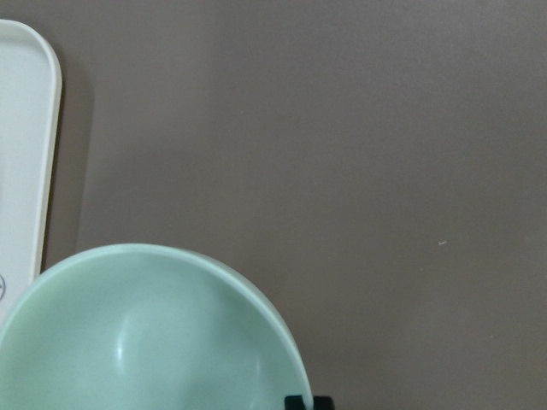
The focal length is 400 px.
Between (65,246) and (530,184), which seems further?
(65,246)

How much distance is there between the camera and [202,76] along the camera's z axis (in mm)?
232

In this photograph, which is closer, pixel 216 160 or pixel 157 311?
pixel 157 311

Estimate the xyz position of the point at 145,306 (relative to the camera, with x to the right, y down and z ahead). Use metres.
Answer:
(-0.064, 0.051, 0.196)

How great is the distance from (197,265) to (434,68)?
16.1 centimetres

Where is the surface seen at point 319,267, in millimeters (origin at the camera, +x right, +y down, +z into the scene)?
(26, 37, 227)

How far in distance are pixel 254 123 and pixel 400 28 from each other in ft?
0.309

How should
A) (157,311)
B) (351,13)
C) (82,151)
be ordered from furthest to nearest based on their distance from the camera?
1. (82,151)
2. (351,13)
3. (157,311)

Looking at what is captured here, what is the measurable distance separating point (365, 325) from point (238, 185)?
0.108 metres

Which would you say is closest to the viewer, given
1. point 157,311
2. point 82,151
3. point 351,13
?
point 157,311

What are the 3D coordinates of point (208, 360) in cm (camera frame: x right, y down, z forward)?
(-3.3, 7.8, 19.8)

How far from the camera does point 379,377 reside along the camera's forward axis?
0.225 m

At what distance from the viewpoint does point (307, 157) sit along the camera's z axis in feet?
0.737

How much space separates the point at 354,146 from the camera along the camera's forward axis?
0.220 metres

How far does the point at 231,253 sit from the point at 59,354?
0.325 ft

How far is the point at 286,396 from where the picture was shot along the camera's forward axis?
0.568ft

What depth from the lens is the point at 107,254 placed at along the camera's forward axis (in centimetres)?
18.0

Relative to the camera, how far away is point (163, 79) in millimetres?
235

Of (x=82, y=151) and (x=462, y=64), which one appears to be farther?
(x=82, y=151)

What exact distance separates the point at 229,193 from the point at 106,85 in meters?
0.101

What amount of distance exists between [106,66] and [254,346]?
0.609 ft

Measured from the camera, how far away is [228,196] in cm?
23.3

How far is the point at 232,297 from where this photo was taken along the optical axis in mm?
196
